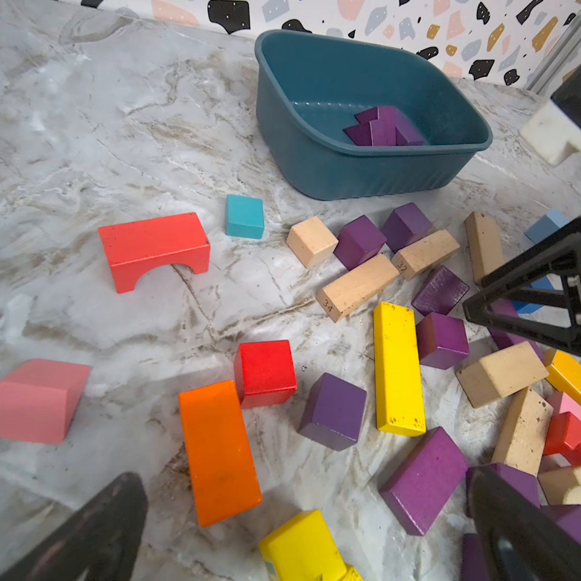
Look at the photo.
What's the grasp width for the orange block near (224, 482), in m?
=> Something like 0.028 m.
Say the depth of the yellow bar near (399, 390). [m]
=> Somewhere near 0.218 m.
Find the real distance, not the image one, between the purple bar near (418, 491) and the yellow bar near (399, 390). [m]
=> approx 0.055 m
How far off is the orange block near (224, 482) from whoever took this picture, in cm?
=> The depth is 15.1 cm.
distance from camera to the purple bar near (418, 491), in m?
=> Around 0.192 m.
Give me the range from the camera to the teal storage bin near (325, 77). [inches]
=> Approximately 14.3 in.
